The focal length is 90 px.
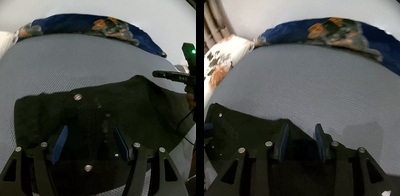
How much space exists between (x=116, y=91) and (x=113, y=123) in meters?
0.071

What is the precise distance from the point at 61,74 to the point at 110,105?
0.144 meters

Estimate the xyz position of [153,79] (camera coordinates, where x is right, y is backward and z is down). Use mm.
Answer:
(224, -324, -78)

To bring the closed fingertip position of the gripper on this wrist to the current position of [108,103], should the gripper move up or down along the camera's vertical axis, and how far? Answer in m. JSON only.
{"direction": "up", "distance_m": 0.032}

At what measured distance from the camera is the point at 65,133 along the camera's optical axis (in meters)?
0.104

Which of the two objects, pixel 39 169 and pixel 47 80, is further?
pixel 47 80

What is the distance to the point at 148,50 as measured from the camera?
0.492 m

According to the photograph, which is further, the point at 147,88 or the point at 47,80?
the point at 147,88

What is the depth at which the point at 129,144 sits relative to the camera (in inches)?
3.01

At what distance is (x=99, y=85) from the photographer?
227 millimetres

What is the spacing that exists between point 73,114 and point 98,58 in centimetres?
21.8

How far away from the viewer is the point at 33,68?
20.5 cm

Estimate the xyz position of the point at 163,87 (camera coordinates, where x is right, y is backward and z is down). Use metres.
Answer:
(0.280, -0.319, -0.046)

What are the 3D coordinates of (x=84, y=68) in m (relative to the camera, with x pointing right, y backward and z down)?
(-0.035, -0.246, -0.081)

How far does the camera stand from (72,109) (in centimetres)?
14.4

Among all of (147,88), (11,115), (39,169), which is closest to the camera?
(39,169)

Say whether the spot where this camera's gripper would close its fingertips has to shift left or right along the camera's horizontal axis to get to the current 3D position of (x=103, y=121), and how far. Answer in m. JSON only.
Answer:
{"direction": "right", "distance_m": 0.020}

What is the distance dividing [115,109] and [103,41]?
1.168 ft

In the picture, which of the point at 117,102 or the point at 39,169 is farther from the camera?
the point at 117,102

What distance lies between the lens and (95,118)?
0.147 metres

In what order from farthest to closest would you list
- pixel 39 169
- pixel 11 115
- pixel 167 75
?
1. pixel 167 75
2. pixel 11 115
3. pixel 39 169

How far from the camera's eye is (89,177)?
96 mm

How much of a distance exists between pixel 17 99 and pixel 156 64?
0.615 m

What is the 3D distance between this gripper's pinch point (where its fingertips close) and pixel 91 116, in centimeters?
2.1

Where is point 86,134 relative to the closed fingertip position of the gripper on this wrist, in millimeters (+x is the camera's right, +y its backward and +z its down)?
(-5, -3, 15)

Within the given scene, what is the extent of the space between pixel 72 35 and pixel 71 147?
0.455m

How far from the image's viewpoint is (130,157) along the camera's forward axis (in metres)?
0.064
